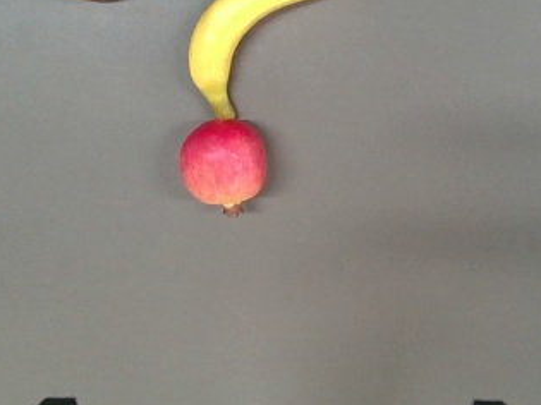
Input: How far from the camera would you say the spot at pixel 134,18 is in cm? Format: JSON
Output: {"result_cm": 61.6}
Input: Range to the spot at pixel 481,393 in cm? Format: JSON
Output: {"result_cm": 67.9}
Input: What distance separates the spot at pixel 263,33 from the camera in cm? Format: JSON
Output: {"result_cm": 61.0}
